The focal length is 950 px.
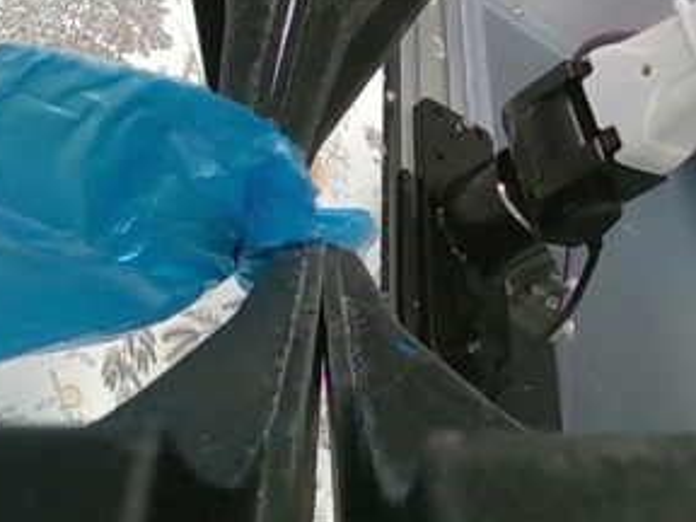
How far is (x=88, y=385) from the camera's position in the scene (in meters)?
0.414

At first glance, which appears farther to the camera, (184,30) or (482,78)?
(482,78)

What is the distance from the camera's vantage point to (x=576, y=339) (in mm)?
665

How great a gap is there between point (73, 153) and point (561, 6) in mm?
767

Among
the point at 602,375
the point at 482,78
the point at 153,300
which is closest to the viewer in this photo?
the point at 153,300

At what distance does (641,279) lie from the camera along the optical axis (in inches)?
29.87

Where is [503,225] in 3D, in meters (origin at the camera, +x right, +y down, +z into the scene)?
(0.094, -0.022, 0.578)

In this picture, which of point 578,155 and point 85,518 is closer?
point 85,518

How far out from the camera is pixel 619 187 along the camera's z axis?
0.520m

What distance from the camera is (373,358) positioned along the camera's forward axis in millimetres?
97

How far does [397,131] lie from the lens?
0.634 metres

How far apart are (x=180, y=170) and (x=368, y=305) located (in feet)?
0.149

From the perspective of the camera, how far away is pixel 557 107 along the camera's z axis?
1.717ft

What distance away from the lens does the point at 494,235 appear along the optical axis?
23.11 inches

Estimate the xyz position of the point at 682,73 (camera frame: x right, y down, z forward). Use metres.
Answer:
(0.169, -0.094, 0.472)

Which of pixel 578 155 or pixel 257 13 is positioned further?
pixel 578 155

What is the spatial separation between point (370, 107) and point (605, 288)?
234 millimetres

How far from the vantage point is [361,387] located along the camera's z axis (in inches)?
3.39

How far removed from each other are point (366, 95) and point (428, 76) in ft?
0.261

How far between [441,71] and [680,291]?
0.912 ft

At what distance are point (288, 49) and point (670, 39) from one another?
38.4 cm

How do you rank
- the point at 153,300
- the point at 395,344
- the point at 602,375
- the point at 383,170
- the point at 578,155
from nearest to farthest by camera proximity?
the point at 395,344 < the point at 153,300 < the point at 578,155 < the point at 383,170 < the point at 602,375

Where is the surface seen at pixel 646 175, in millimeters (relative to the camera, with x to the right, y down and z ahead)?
(162, -47, 514)
